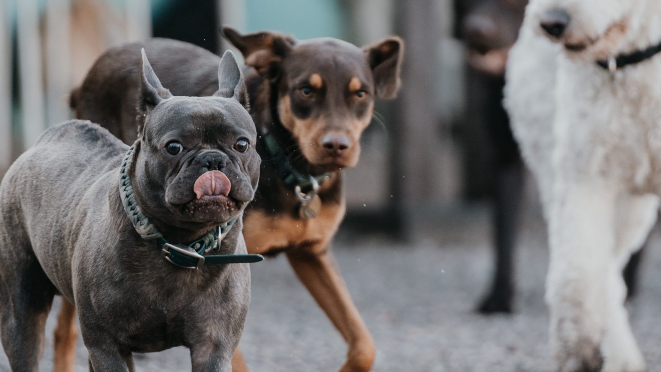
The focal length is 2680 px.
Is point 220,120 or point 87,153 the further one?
point 87,153

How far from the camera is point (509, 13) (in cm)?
1318

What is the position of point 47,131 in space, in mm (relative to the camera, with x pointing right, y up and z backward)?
(-852, 165, -8045)

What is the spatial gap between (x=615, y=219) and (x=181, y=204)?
17.6ft

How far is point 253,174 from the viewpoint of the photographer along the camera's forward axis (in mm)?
6505

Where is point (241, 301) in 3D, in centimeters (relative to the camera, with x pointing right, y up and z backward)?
(-22, -29, -675)

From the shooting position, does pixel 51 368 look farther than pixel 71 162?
Yes

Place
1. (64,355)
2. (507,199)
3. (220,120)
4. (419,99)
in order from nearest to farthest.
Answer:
1. (220,120)
2. (64,355)
3. (507,199)
4. (419,99)

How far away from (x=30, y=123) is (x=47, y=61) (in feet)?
1.78

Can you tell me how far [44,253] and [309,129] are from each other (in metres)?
1.11

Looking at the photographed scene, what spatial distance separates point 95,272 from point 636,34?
338 centimetres

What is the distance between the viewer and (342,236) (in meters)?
18.5

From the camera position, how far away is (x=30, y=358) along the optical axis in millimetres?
7257

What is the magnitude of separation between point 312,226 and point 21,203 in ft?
3.61

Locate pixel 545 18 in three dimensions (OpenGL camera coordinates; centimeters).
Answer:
(72, 56, -902)

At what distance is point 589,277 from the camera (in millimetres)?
9586

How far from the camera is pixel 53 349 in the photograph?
963 cm

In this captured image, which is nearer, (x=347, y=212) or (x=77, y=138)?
(x=77, y=138)

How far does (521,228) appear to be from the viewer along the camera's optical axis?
1915 centimetres

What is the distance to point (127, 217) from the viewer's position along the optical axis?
6.47 metres

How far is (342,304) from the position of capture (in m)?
8.59

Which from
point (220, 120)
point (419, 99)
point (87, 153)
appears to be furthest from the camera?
point (419, 99)

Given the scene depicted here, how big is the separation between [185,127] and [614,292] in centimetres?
449
